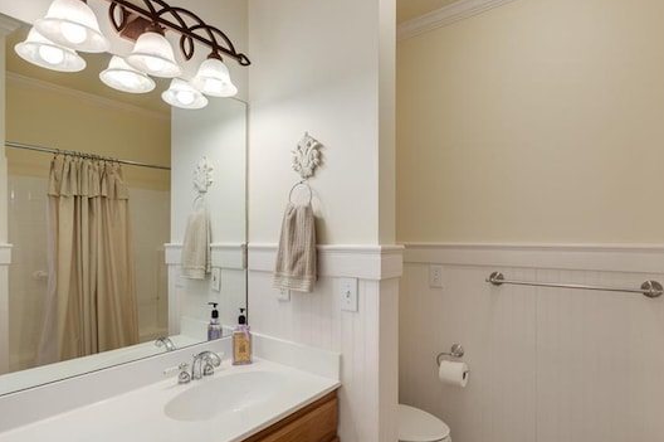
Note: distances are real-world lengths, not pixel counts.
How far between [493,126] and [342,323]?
52.6 inches

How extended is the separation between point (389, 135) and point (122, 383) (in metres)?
1.34

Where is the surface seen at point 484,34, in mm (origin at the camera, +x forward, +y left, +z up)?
(2000, -834, 1009)

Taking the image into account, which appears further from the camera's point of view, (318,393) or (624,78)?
(624,78)

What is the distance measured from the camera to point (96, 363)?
1.27 meters

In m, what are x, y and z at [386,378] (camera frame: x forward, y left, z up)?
(1.36, -0.21, -0.60)

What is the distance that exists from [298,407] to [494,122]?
1.69 m

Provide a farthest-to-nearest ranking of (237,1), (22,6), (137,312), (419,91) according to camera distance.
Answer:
(419,91) → (237,1) → (137,312) → (22,6)

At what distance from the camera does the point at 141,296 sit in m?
1.45

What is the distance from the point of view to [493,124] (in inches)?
76.8

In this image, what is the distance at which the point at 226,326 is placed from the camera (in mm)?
1717

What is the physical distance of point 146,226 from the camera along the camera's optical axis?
57.9 inches

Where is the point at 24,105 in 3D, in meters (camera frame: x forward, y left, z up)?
(1.16, 0.95, 0.36)

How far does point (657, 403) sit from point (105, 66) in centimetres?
258

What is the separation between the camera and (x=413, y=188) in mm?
2224

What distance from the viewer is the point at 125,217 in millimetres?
1423

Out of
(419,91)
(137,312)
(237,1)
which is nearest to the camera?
(137,312)

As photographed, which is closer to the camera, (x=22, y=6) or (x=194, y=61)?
(x=22, y=6)

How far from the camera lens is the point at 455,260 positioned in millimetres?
2027

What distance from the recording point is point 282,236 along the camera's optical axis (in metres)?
1.54

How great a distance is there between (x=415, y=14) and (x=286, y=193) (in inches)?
54.9

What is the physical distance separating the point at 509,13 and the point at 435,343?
1840mm

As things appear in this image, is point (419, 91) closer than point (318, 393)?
No
